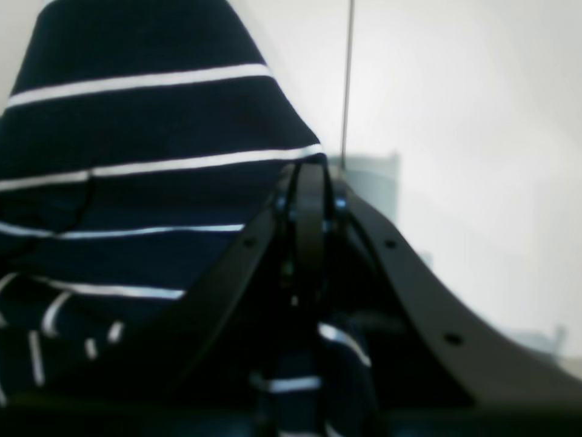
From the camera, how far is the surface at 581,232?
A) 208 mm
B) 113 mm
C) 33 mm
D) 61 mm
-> B
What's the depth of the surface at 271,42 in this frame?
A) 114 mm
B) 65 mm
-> A
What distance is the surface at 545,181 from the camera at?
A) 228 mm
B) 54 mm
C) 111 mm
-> C
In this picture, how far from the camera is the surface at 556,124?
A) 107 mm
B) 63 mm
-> A
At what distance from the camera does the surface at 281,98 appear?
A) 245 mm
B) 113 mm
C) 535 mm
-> B
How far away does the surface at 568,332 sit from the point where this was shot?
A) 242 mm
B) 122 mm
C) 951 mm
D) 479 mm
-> B
